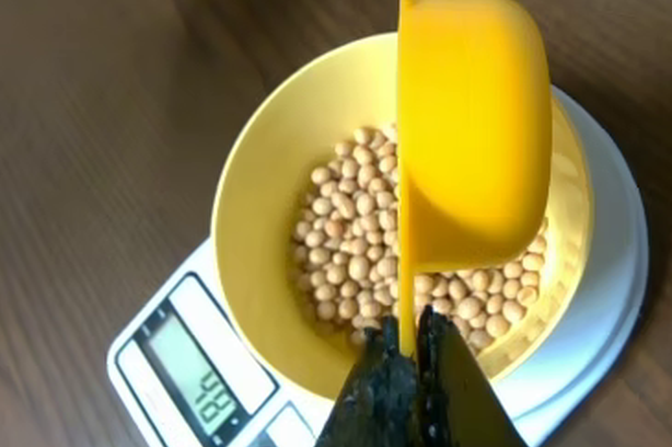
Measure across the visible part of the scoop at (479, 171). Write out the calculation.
Real size ≈ 2.6 cm
Opposite edges: (401, 169), (550, 173)
Size in the image = √((550 - 401)² + (173 - 169)²) = 149 px
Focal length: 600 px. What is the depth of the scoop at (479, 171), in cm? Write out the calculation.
Depth = focal length · real size / size in the image = 600 · 2.6 / 149 = 10.5 cm
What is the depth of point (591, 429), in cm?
22.0
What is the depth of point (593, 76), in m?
0.271
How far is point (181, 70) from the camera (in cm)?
33.8
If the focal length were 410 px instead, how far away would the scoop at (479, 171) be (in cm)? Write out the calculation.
Depth = focal length · real size / size in the image = 410 · 2.6 / 149 = 7.2 cm
